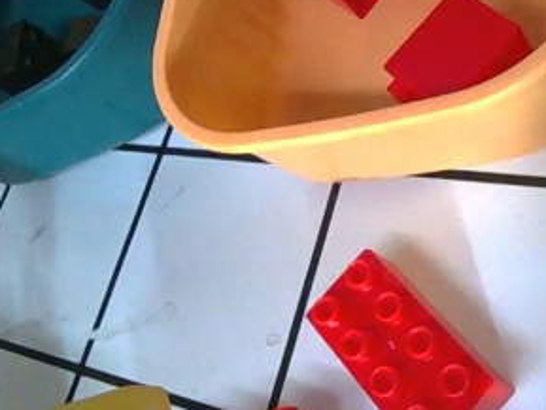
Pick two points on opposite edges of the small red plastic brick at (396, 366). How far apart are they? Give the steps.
Physical span ≈ 3.1 cm
Edges: (368, 395), (442, 322)
Span in pixels = √((442 − 368)² + (395 − 322)²) = 104 px
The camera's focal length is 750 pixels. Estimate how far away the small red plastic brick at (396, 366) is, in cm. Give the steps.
Depth = focal length × physical span / span in pixels = 750 × 3.1 / 104 = 22.4 cm
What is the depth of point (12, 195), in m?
0.38
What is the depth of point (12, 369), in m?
0.33
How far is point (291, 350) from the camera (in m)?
0.27
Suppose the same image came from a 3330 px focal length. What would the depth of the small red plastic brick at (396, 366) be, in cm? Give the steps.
Depth = focal length × physical span / span in pixels = 3330 × 3.1 / 104 = 99.3 cm
